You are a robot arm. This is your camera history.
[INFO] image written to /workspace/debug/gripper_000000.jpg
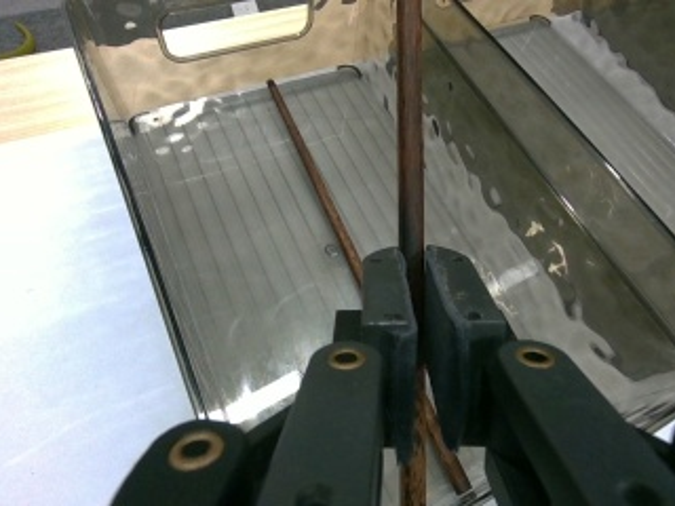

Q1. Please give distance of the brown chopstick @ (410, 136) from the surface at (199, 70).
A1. Around 22.7 cm, point to point.

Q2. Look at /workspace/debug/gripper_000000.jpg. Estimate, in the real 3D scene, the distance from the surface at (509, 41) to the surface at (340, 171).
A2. Around 18.8 cm.

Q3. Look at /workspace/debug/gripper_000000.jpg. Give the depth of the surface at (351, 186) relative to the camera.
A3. Close to 26.2 cm.

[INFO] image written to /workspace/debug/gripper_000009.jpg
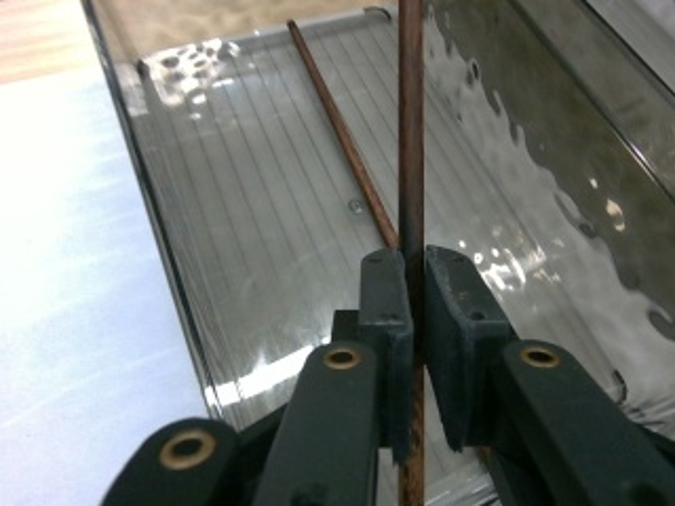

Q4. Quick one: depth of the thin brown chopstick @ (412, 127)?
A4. 8.8 cm or so.

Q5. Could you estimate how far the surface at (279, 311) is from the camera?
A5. Maybe 19.5 cm.

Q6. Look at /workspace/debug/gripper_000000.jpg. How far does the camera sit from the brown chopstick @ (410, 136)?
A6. Around 8.6 cm.

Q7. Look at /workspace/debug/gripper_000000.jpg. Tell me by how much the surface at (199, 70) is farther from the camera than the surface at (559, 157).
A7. Estimated 6.9 cm.

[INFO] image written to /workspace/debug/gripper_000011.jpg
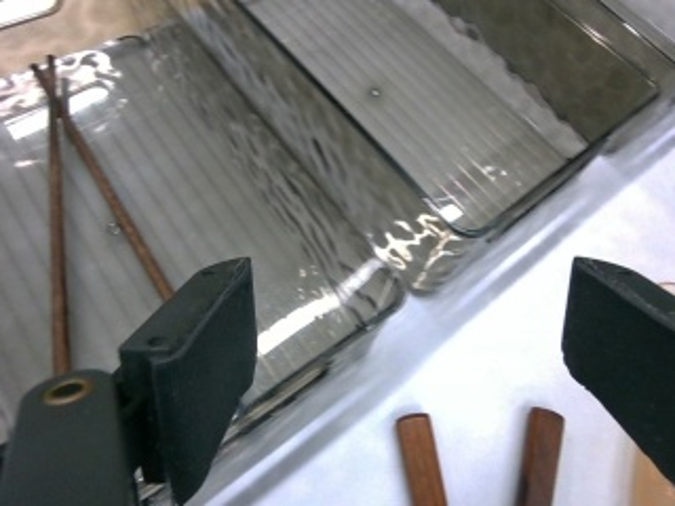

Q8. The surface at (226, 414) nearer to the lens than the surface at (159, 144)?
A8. Yes.

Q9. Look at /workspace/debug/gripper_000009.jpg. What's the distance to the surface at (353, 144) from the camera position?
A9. I'd estimate 23.4 cm.

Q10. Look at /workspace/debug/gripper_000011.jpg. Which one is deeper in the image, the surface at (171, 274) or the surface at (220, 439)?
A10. The surface at (171, 274) lies farther out.

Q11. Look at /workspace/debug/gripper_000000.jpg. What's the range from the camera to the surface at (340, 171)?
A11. 26.7 cm, roughly.

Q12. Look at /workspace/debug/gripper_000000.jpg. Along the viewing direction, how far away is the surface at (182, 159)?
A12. 26.4 cm, roughly.

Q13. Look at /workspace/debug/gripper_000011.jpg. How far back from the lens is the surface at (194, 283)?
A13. Looks like 8.8 cm.

